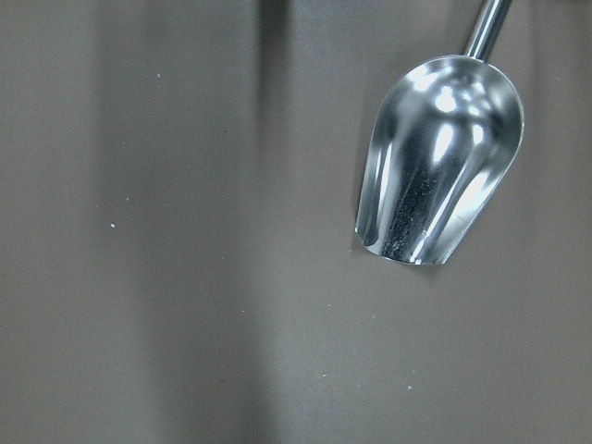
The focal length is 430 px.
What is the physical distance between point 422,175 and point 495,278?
10.5cm

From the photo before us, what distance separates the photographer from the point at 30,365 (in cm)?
33.1

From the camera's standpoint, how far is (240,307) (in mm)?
330

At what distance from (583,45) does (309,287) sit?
0.909 ft

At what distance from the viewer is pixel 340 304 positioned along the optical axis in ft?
1.085

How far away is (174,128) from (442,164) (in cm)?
19.8

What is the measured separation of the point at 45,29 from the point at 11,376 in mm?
268

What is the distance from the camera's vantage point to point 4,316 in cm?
32.9

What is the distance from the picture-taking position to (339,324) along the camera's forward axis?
332 mm

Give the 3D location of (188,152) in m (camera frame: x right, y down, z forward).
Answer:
(-0.082, -0.052, 0.323)

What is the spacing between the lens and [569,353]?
334 mm

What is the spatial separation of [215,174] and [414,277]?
0.567 feet

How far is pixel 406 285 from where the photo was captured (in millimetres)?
330

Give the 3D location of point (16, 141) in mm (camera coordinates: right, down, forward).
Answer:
(-212, -60, 322)

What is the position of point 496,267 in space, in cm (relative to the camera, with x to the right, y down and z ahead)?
(15.5, 3.7, 33.0)

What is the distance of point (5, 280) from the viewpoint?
0.328m

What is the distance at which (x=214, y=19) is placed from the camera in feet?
1.043

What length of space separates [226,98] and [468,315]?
9.85 inches
